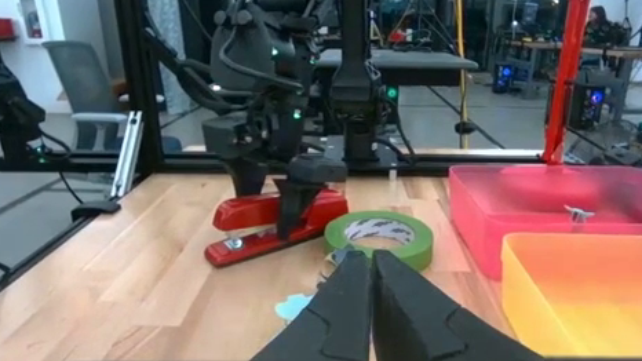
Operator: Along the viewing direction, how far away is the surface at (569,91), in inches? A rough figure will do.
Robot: 24in
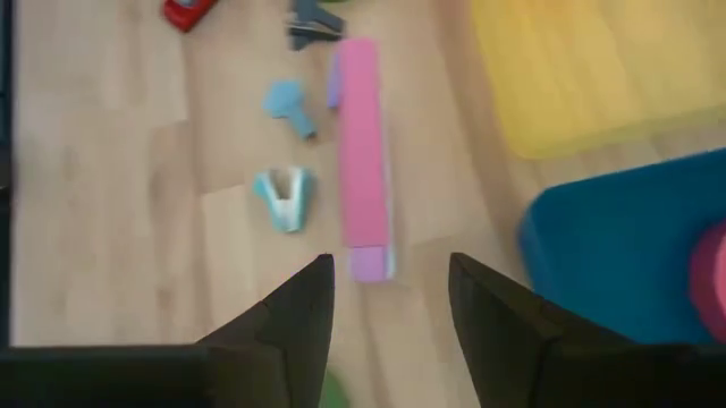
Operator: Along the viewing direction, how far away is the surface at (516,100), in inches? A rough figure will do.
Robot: 12in
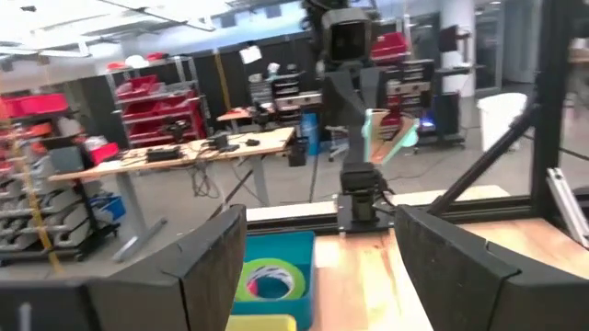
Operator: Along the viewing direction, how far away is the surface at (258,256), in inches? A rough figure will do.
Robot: 23in
